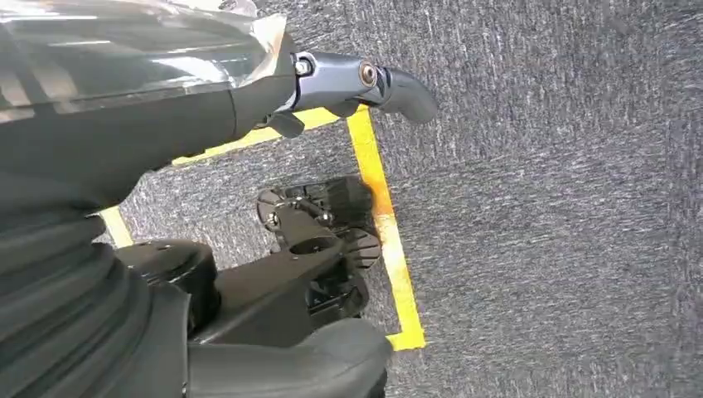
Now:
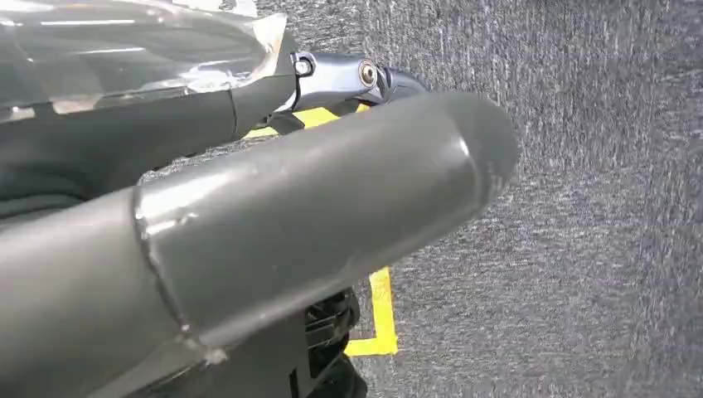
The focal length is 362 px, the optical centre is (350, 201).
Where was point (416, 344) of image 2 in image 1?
[444, 335]
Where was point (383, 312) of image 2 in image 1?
[405, 305]
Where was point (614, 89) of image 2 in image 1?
[615, 45]
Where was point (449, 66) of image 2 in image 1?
[440, 46]
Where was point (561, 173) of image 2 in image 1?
[571, 140]
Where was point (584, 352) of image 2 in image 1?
[622, 326]
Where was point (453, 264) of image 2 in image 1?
[471, 248]
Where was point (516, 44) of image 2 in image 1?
[505, 14]
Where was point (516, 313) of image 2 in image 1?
[544, 291]
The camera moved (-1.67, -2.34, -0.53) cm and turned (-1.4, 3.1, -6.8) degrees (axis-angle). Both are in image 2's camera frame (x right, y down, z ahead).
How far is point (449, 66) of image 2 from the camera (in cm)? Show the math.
In image 1: (440, 46)
Lens distortion: small
With the camera's turn undone = (440, 46) rotated by (1.4, -3.1, 6.8) degrees = (438, 48)
Disparity in y = 48 - 66 = -18 px
Pixels from centre = 48 - 201 = -153 px
Depth = (focal length * move down - pixels from centre * move ahead) / disparity = (362 * (-2.34) - (-153) * (-0.53)) / (-18) = (-847.08 - 81.09) / (-18) = -928.17 / (-18) = 51.6 cm
